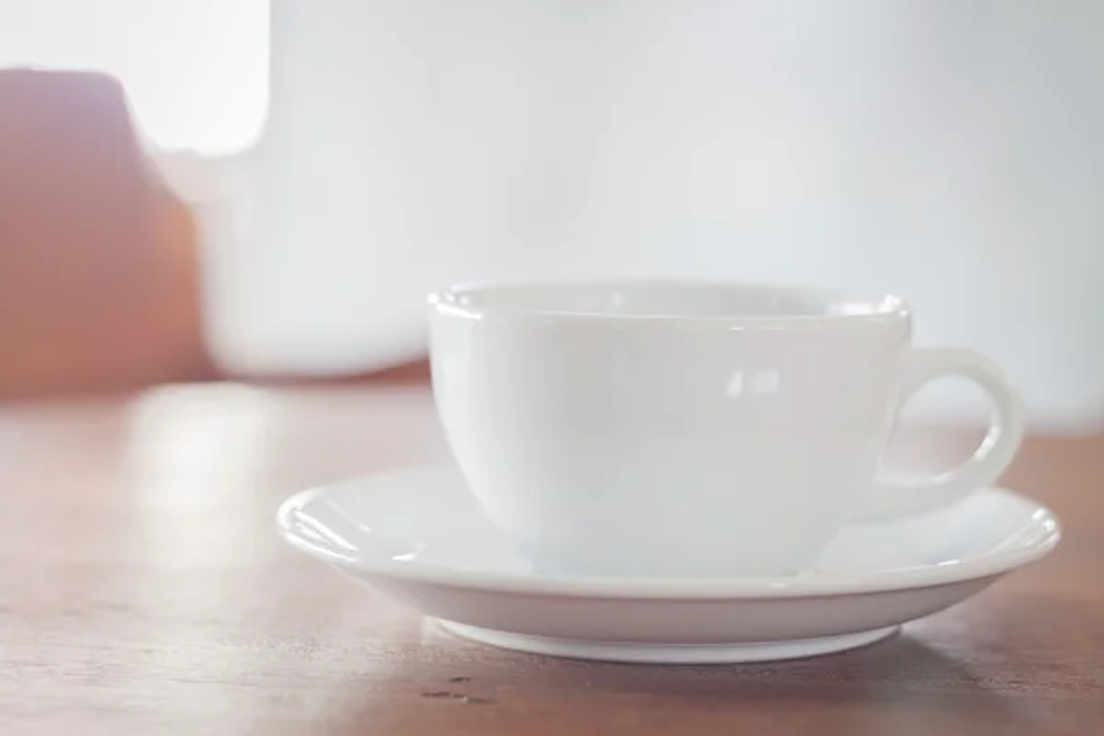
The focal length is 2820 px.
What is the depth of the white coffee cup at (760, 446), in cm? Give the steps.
Endpoints: (442, 427), (1022, 427)
Physical size ≈ 10.7 cm
Apparent size = 1022 - 442 = 580 px
Depth = focal length · physical size / apparent size = 2820 · 10.7 / 580 = 52.0 cm
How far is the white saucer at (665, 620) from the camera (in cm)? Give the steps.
Endpoints: (276, 527), (1049, 552)
Physical size ≈ 13.3 cm
Apparent size = √((1049 - 276)² + (552 - 527)²) = 773 px
Depth = focal length · physical size / apparent size = 2820 · 13.3 / 773 = 48.5 cm
